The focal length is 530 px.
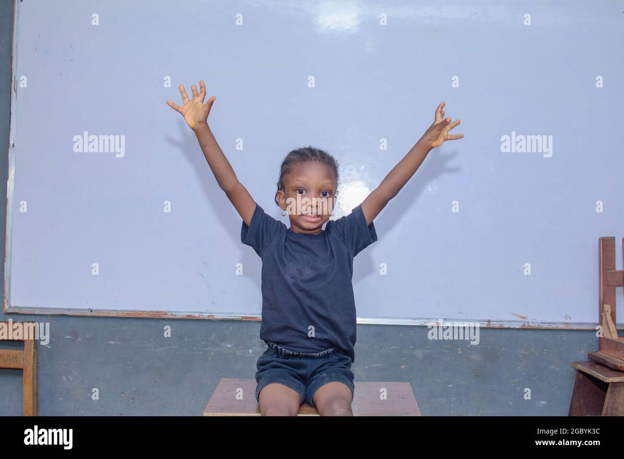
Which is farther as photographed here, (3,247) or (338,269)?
(3,247)

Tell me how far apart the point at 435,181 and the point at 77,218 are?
1.67m

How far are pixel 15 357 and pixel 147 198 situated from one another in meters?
0.96

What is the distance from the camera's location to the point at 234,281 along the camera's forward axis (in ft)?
8.01

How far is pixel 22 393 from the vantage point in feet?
8.46

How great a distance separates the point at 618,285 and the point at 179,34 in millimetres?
2257

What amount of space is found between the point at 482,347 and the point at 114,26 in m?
2.25

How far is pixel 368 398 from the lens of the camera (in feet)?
6.16

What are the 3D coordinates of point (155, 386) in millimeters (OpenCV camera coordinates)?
(-726, 730, 2477)

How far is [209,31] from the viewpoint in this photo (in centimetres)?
246

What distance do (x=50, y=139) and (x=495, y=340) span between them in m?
2.27

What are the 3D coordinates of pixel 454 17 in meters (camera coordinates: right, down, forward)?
(0.65, -0.96, 2.42)

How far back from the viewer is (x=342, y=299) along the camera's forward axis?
1806mm

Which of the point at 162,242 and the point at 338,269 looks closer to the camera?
the point at 338,269

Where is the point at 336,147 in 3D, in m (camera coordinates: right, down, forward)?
(0.11, -0.37, 2.43)

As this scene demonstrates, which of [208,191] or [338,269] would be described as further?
[208,191]

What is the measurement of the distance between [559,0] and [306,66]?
3.88ft

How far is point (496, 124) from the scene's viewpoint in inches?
95.0

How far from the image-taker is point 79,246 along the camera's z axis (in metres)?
2.49

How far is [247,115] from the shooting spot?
8.02 ft

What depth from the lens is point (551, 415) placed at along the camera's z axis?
7.86 ft
